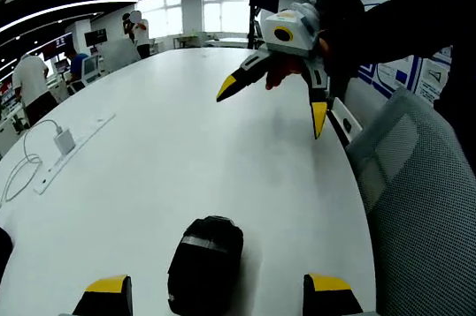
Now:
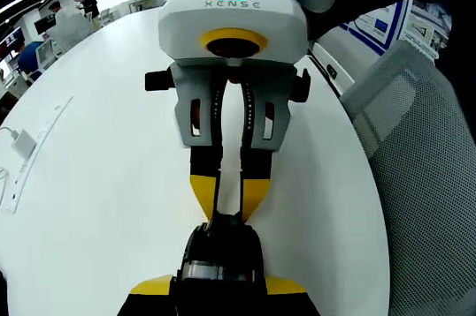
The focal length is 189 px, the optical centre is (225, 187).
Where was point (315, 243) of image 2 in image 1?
[301, 261]
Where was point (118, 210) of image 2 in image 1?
[139, 208]
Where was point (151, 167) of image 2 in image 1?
[174, 181]
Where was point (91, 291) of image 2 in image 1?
[96, 267]
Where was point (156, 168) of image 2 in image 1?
[178, 182]
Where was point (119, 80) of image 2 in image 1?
[158, 108]
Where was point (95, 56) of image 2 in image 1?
[139, 82]
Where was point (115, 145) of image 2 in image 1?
[147, 159]
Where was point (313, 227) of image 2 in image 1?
[301, 248]
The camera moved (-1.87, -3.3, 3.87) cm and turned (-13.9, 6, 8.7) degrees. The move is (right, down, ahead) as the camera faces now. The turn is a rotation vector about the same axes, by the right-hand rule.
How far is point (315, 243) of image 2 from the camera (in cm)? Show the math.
Same point in image 1: (301, 261)
Lens distortion: too large to triangulate
Estimated depth ≈ 16.8 cm
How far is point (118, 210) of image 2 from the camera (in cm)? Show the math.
Same point in image 1: (139, 208)
Lens distortion: too large to triangulate
Estimated depth ≈ 18.1 cm
